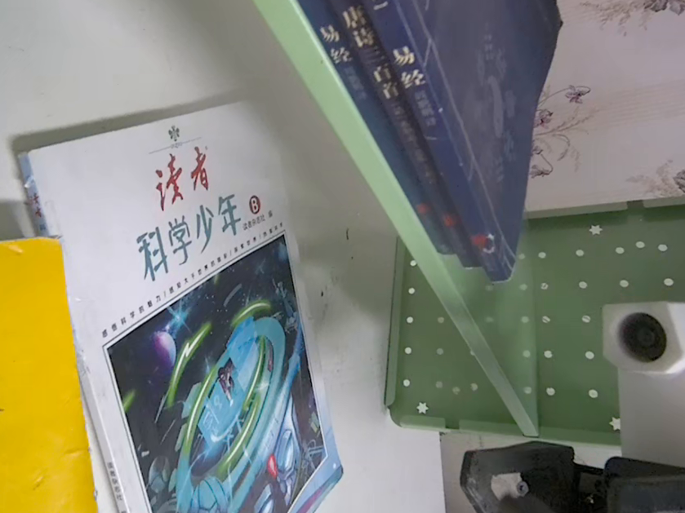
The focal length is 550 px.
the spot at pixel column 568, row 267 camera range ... 526 mm
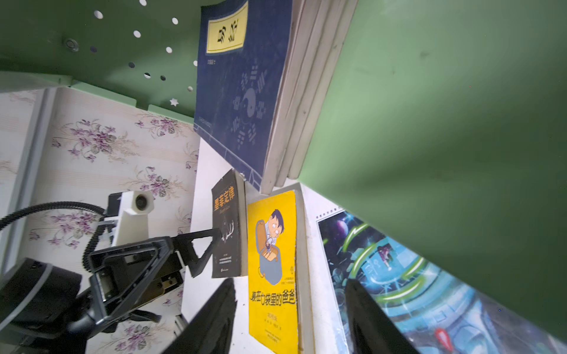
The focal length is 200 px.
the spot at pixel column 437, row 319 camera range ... 165 mm
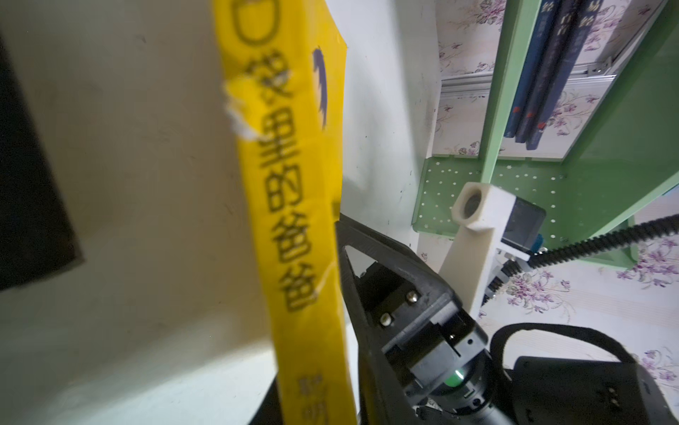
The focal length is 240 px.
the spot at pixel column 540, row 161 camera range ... 495 mm
